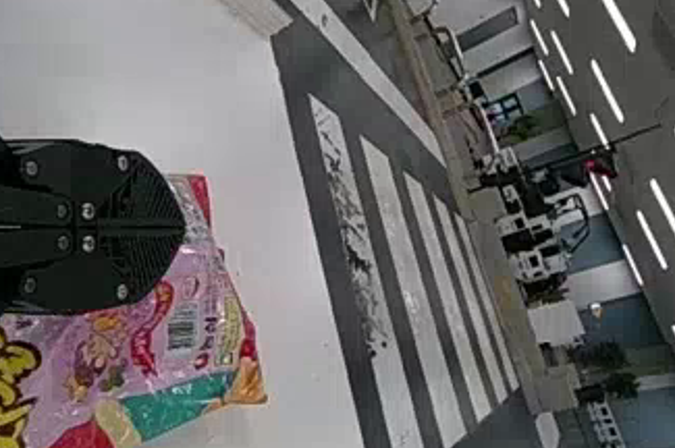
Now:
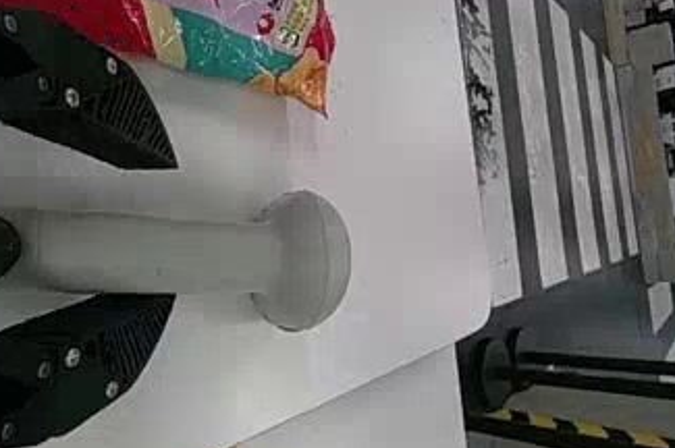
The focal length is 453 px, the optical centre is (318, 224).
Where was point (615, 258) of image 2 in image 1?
[501, 397]
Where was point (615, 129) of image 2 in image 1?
[477, 275]
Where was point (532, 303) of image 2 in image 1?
out of view
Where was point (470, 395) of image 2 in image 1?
out of view
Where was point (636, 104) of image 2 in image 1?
[488, 252]
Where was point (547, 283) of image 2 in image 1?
[448, 444]
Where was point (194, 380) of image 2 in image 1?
out of view
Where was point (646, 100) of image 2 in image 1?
[495, 248]
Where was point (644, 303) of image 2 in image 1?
[535, 435]
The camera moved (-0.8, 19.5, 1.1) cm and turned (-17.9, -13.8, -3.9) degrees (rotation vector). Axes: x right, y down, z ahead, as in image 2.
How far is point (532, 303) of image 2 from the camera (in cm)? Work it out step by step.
Same point in image 1: out of view, so can't triangulate
Depth by eye ~ 262.9 cm
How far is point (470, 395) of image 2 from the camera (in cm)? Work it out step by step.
Same point in image 1: out of view, so can't triangulate
Depth by eye ~ 197.7 cm
